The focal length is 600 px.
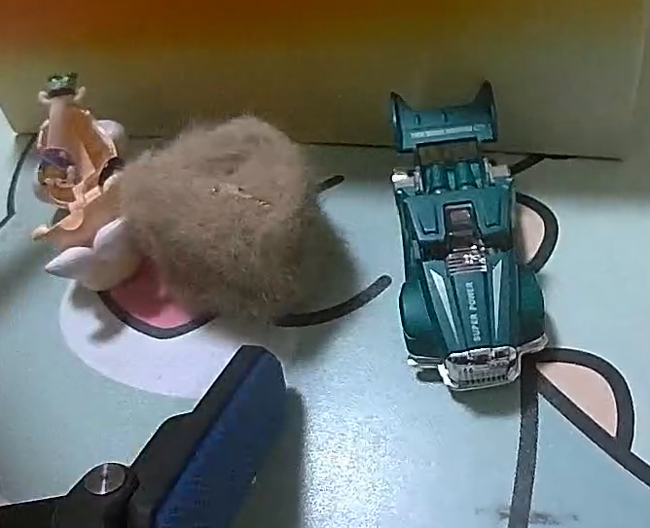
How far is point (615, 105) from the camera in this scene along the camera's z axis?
0.453ft

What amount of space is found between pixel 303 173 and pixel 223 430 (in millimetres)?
59

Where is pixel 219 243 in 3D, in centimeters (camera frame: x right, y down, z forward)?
(-2.3, -0.4, 12.9)

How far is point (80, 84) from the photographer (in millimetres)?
194

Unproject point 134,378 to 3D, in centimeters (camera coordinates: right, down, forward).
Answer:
(-4.9, 2.9, 14.5)

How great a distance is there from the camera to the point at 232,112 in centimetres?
18.1

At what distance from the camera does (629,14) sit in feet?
0.380

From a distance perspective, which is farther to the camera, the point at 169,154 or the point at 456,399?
the point at 169,154

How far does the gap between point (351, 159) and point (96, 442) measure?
4.19 inches

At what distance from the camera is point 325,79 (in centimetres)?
15.9

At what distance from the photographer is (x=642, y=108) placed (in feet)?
0.536

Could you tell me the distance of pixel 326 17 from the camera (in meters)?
0.142

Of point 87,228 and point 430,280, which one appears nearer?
point 430,280

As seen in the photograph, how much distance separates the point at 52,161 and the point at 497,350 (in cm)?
14.4

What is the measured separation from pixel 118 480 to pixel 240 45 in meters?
0.118

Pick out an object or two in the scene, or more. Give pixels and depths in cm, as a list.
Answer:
- orange box [311, 33]: 14.8 cm
- small figurine [68, 159]: 17.5 cm
- tan furry ball [234, 213]: 13.0 cm
- teal toy car [472, 262]: 11.6 cm

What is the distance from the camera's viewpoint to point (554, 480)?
104mm

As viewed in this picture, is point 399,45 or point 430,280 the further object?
point 399,45
